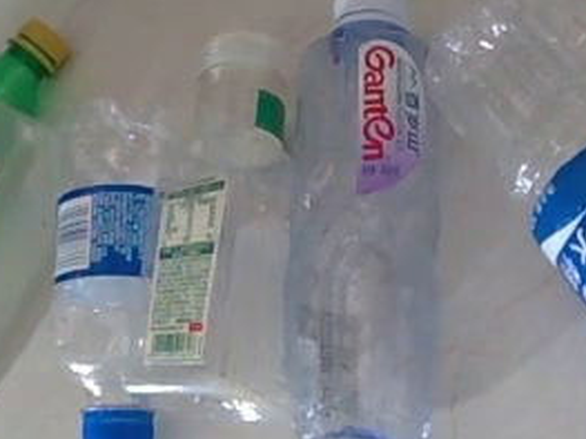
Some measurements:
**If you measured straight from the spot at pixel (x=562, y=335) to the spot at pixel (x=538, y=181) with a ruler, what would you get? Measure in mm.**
64mm or so.

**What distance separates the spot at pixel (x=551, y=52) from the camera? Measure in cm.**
The spot at pixel (x=551, y=52) sits about 29.6cm away.

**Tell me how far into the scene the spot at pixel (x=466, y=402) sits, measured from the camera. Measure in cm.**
About 32.9cm from the camera.

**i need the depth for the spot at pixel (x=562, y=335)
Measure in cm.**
Its depth is about 32.1cm.

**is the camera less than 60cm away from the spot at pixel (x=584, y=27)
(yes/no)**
Yes.

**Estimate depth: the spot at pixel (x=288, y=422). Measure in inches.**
Roughly 14.1in.

